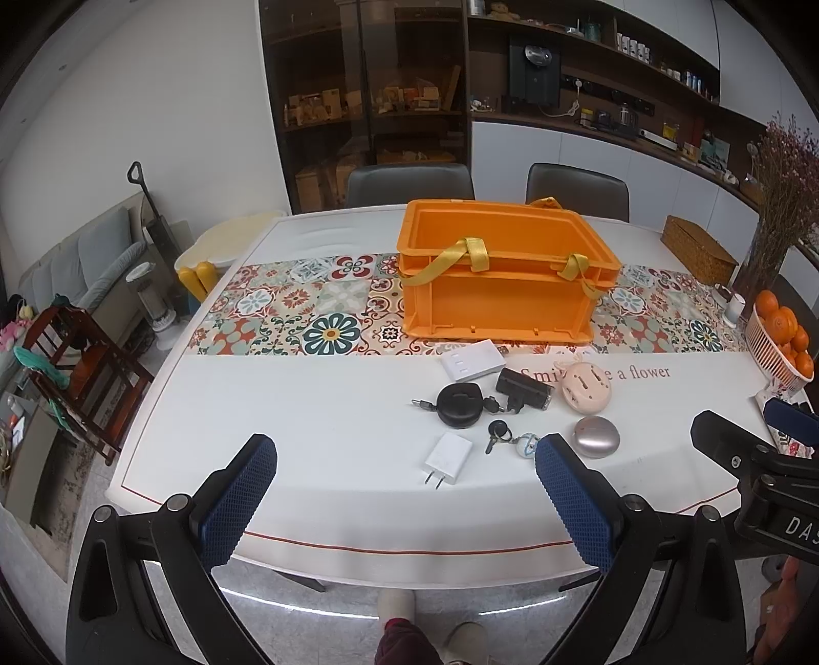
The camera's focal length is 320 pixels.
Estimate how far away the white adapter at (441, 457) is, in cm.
32.9
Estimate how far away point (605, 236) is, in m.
0.71
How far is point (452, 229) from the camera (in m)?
0.50
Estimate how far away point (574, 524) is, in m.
0.08
